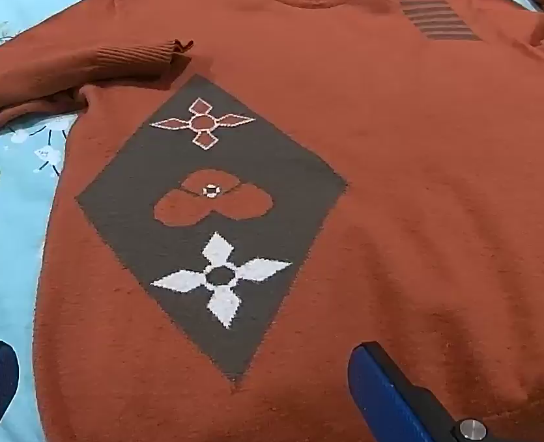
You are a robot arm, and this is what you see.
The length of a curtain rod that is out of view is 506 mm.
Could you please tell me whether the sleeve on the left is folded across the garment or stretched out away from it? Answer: Folded across it
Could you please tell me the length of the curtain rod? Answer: The curtain rod is 506 mm long.
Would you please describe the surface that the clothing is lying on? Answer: It is lying on a light blue patterned cloth that looks like a bedsheet.
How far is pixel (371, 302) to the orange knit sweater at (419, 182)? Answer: 9.7 centimetres
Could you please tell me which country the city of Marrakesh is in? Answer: Morocco
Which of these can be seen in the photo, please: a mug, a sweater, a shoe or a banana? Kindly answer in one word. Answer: Sweater
